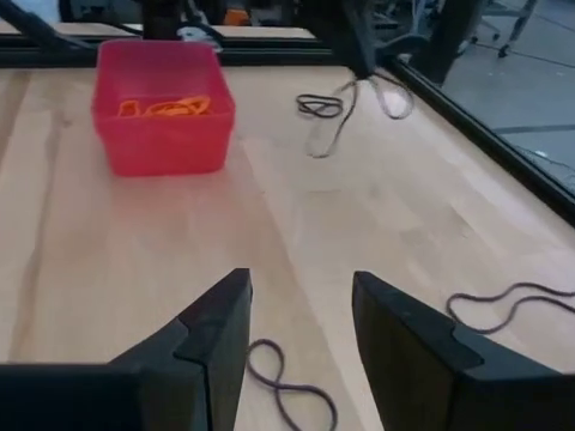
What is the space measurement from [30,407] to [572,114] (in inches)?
147.10

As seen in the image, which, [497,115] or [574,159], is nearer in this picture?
[574,159]

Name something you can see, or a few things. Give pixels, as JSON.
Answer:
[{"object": "loose dark band", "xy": [289, 389]}]

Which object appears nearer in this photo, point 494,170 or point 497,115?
point 494,170

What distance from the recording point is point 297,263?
316 millimetres

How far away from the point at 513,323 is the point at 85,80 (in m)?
0.55

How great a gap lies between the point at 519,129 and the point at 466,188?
106.98 inches

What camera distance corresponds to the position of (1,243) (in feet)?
0.93

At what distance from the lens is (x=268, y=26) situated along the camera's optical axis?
0.74 meters

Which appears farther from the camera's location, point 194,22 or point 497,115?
point 497,115

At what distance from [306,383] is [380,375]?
0.17 m

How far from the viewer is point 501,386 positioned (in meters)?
0.05

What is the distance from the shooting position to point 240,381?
91mm

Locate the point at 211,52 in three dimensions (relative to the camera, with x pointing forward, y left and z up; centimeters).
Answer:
(45.5, 9.0, 19.3)

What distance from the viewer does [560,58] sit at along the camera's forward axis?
382.1 cm

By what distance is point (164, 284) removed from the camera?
281 millimetres

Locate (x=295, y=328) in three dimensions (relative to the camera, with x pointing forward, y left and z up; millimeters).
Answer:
(271, -5, -79)

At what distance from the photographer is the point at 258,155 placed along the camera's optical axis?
42.3 cm
